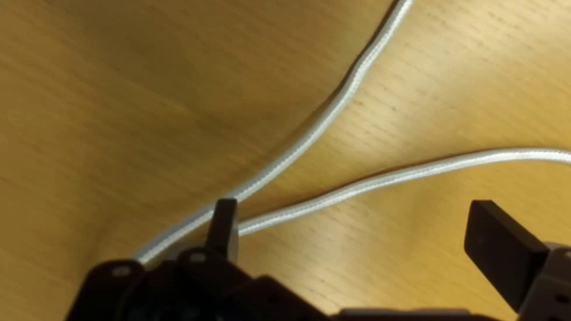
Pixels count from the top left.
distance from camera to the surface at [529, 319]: 8.6cm
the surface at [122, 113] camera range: 19.6cm
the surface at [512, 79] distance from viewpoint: 20.1cm
